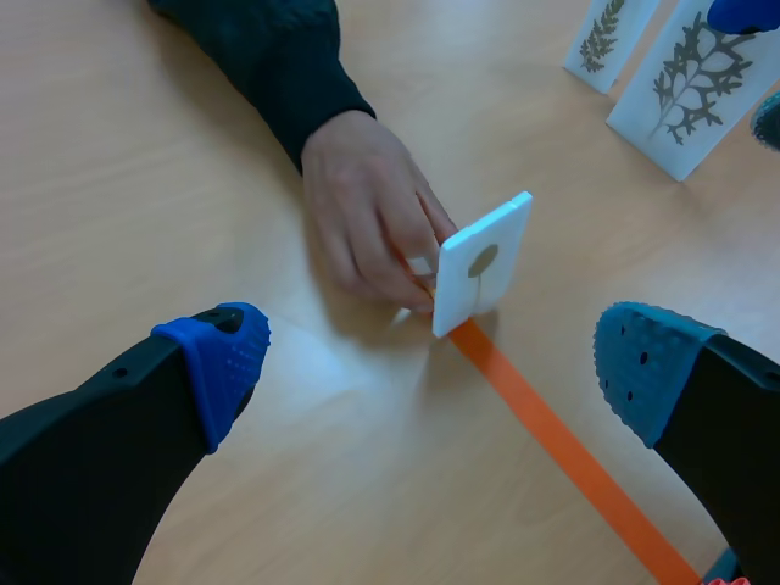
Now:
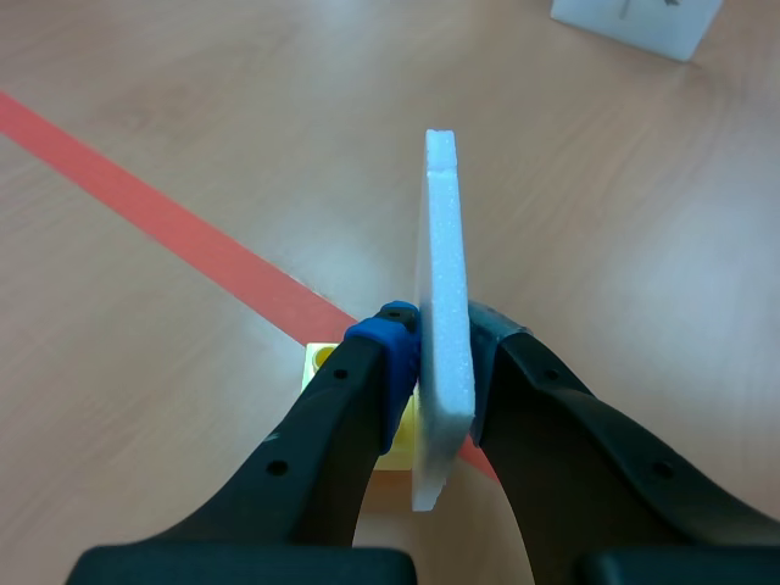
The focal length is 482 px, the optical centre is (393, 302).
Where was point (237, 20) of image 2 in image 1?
[400, 61]
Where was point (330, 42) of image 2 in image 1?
[457, 97]
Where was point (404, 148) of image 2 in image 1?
[482, 183]
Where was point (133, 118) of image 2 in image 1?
hidden
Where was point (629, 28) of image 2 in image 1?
[652, 147]
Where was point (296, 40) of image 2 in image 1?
[435, 89]
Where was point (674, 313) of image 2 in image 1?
[599, 320]
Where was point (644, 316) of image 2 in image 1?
[582, 316]
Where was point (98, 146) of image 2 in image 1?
hidden
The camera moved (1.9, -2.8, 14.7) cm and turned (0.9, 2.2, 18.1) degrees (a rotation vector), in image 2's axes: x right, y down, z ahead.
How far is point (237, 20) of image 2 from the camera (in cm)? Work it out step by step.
Same point in image 1: (400, 61)
Lens distortion: small
Corrected for the turn = (400, 61) rotated by (-0.9, -2.2, -18.1) degrees = (308, 82)
Disparity in x = 308 - 237 = 71 px
Pixels from centre = 308 - 393 = -85 px
Depth = (focal length * move right - pixels from centre * move ahead) / disparity = (482 * 1.9 - (-85) * 14.7) / 71 = (915.8 - (-1249.5)) / 71 = 2165.3 / 71 = 30.5 cm
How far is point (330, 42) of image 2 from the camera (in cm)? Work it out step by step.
Same point in image 1: (457, 97)
Lens distortion: small
Corrected for the turn = (457, 97) rotated by (-0.9, -2.2, -18.1) degrees = (373, 99)
Disparity in y = 99 - 42 = 57 px
Pixels from centre = 99 - 302 = -203 px
Depth = (focal length * move down - pixels from centre * move ahead) / disparity = (482 * (-2.8) - (-203) * 14.7) / 57 = (-1349.6 - (-2984.1)) / 57 = 1634.5 / 57 = 28.7 cm
